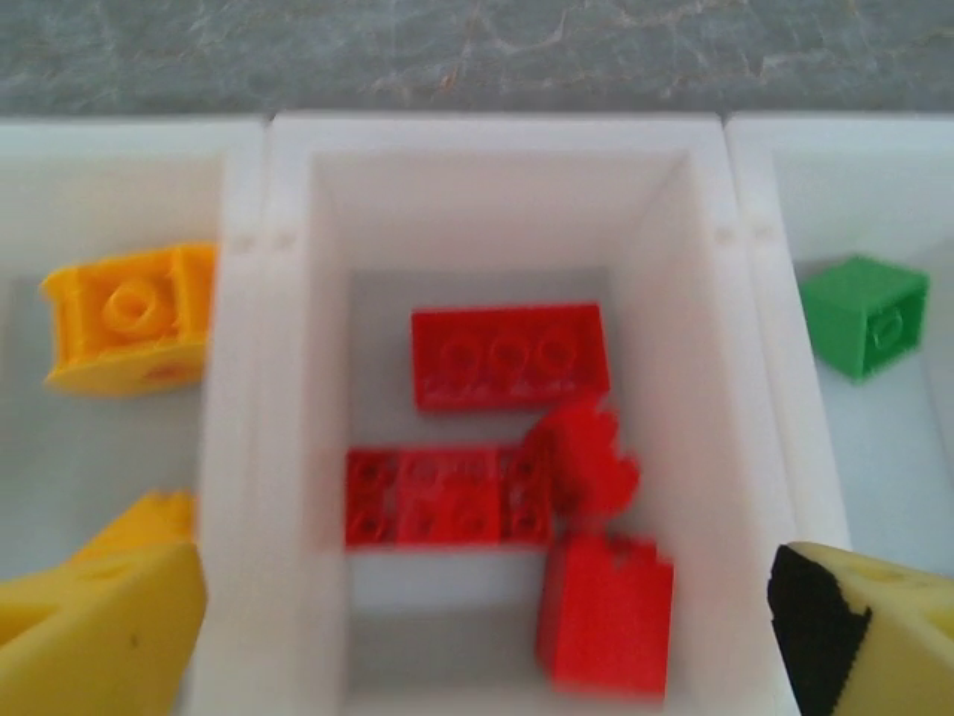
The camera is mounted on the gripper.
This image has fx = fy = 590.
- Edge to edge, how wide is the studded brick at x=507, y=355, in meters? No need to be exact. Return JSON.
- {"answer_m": 0.03}
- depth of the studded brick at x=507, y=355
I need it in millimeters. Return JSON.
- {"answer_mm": 192}
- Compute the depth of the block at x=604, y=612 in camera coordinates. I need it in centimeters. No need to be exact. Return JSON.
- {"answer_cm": 17}
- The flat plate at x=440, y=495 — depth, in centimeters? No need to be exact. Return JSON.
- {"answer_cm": 18}
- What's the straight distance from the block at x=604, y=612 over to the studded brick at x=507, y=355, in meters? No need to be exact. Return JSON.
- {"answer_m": 0.08}
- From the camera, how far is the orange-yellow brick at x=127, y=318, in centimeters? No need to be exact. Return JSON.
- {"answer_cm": 17}
